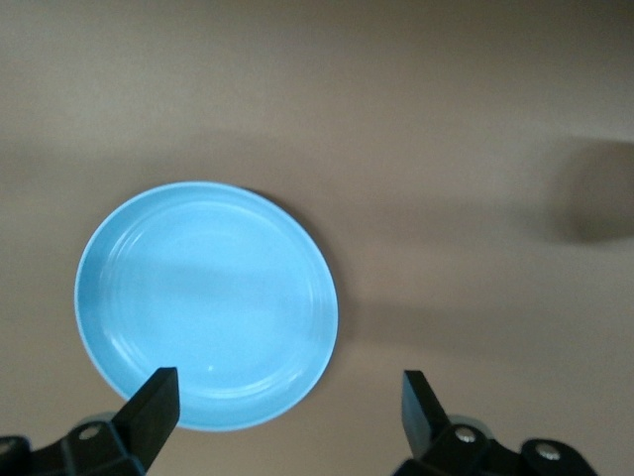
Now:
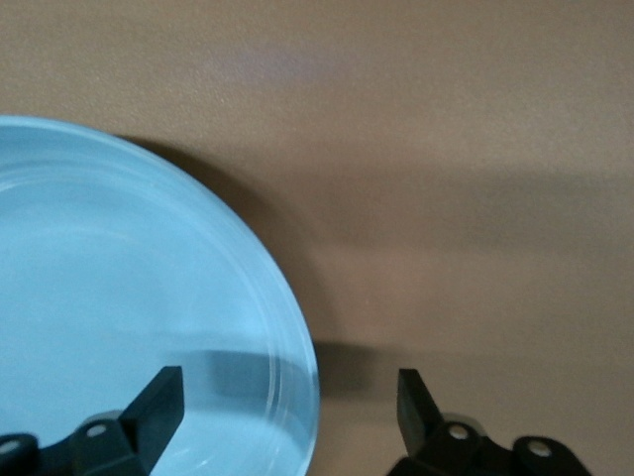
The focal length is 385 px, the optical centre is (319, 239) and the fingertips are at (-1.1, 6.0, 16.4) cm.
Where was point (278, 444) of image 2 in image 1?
[312, 352]
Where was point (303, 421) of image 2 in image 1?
[327, 339]
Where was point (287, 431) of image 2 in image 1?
[317, 345]
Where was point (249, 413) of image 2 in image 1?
[297, 335]
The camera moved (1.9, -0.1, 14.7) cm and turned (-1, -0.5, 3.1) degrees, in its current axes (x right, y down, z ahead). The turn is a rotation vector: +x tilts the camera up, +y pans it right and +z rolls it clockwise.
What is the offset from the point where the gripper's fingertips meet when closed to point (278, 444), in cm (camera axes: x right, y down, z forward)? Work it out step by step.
Same point in image 1: (312, 352)
Lens distortion: small
Corrected for the turn = (312, 352) rotated by (1, 0.5, -3.1) degrees = (321, 345)
Shift in y = 345 − 444 = -99 px
Pixels from centre = 345 − 239 = 106 px
Depth = (focal length × move down − pixels from centre × move ahead) ÷ shift = (385 × (-0.1) − 106 × 14.7) ÷ (-99) = (-38.5 − 1558.2) ÷ (-99) = -1596.7 ÷ (-99) = 16.1 cm
Right of the camera = (x − centre x) × depth ÷ focal length = (278 − 319) × 16.1 ÷ 385 = -1.7 cm
Down from the camera = (y − centre y) × depth ÷ focal length = (444 − 239) × 16.1 ÷ 385 = 8.6 cm
From the fingertips = (right, down, depth) − fingertips = (-1.7, 8.6, 16.1) − (-1.1, 6.0, 16.4) = (-0.6, 2.6, -0.3) cm
Is that point where the fingertips would close? no
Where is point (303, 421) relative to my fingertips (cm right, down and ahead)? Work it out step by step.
Same point in image 1: (327, 339)
Lens distortion: small
Corrected for the turn = (327, 339) rotated by (1, 0.5, -3.1) degrees = (336, 331)
Shift in y = 331 − 421 = -90 px
Pixels from centre = 331 − 239 = 92 px
Depth = (focal length × move down − pixels from centre × move ahead) ÷ shift = (385 × (-0.1) − 92 × 14.7) ÷ (-90) = (-38.5 − 1352.4) ÷ (-90) = -1390.9 ÷ (-90) = 15.5 cm
Right of the camera = (x − centre x) × depth ÷ focal length = (303 − 319) × 15.5 ÷ 385 = -0.6 cm
Down from the camera = (y − centre y) × depth ÷ focal length = (421 − 239) × 15.5 ÷ 385 = 7.3 cm
From the fingertips = (right, down, depth) − fingertips = (-0.6, 7.3, 15.5) − (-1.1, 6.0, 16.4) = (0.5, 1.3, -0.9) cm
Is that point where the fingertips would close? maybe
